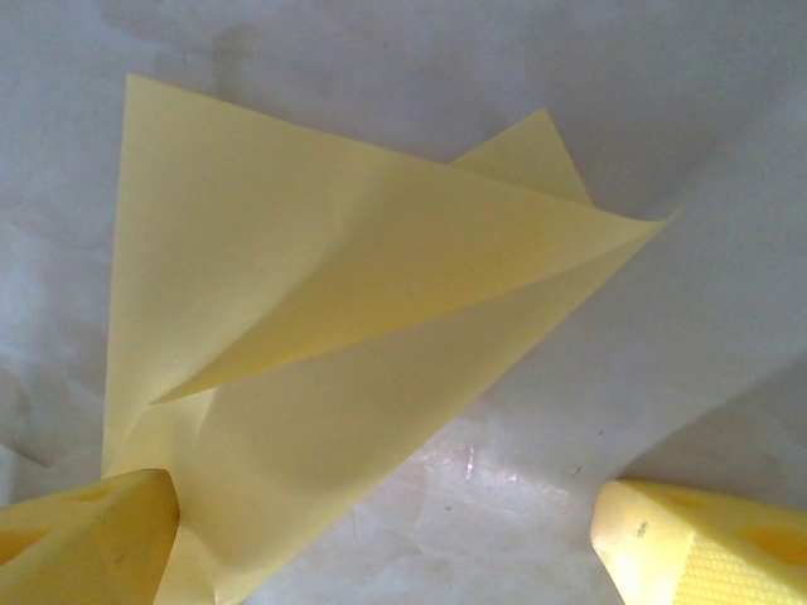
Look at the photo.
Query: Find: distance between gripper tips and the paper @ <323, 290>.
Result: It measures 41 mm.
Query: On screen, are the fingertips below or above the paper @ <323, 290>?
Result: In the frame, the fingertips are below the paper @ <323, 290>.
